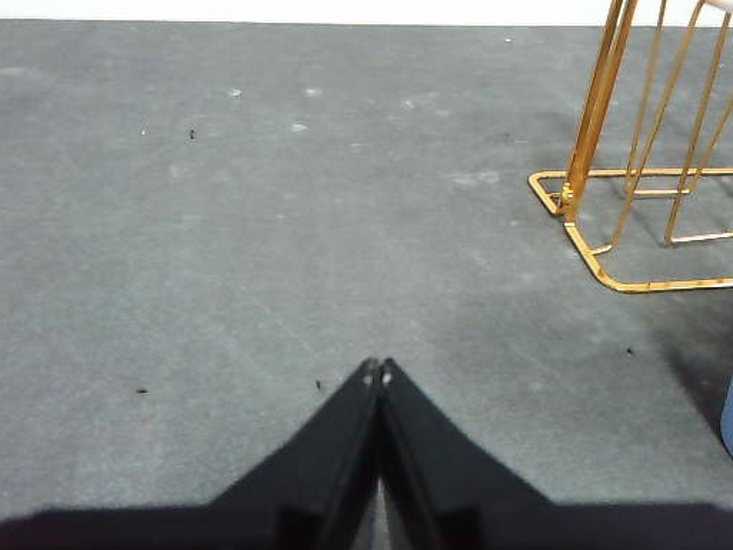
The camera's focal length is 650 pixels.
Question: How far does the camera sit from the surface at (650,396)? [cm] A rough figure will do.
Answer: ~28 centimeters

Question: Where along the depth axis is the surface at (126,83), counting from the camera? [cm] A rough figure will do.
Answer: ~53 centimeters

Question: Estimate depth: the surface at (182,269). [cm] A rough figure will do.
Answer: ~34 centimeters

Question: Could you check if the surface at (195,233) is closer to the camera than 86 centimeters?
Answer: Yep

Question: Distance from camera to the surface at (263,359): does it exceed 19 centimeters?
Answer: Yep

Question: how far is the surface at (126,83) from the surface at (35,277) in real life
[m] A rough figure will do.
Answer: ~0.26 meters

